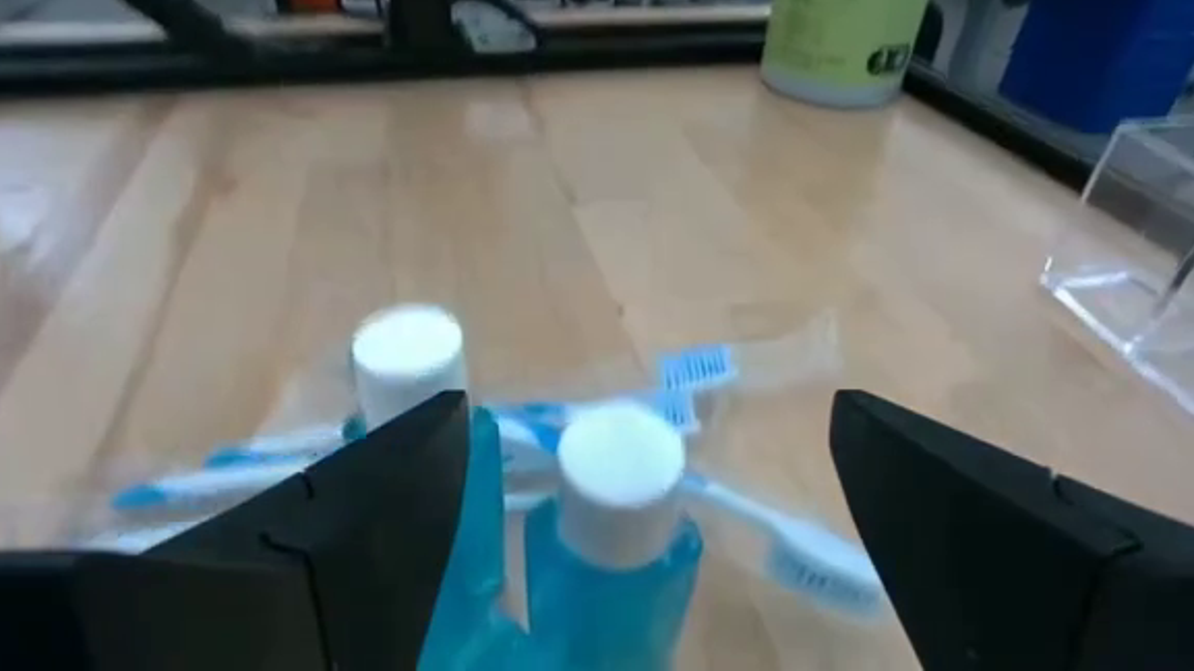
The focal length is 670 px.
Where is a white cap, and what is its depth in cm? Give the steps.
Position in the image: (619, 446)
Endpoints: (620, 402), (620, 568)
Apparent size = 568 - 402 = 166 px
Actual size: about 2.9 cm
Distance from the camera = focal length * actual size / apparent size = 670 * 2.9 / 166 = 11.7 cm
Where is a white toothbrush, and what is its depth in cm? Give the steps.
Position in the image: (818, 564)
Endpoints: (769, 576), (792, 519)
Apparent size = sqrt((792 - 769)^2 + (576 - 519)^2) = 61 px
Actual size: about 1.7 cm
Distance from the camera = focal length * actual size / apparent size = 670 * 1.7 / 61 = 18.7 cm
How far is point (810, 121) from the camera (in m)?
0.47
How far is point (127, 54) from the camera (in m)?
0.47
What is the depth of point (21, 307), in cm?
27.9
